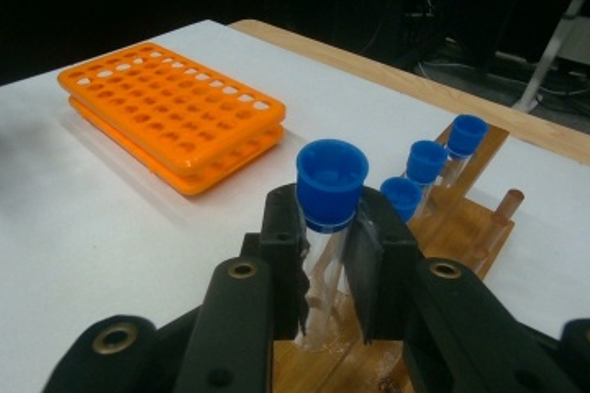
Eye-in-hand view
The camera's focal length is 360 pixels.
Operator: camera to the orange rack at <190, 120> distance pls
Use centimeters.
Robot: Approx. 32.2 cm.
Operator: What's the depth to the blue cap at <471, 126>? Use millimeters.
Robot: Approx. 180 mm.
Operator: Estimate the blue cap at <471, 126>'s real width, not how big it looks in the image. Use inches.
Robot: Approx. 0.6 in.
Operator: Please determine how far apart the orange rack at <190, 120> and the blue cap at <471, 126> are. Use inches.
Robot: Approx. 9.2 in.
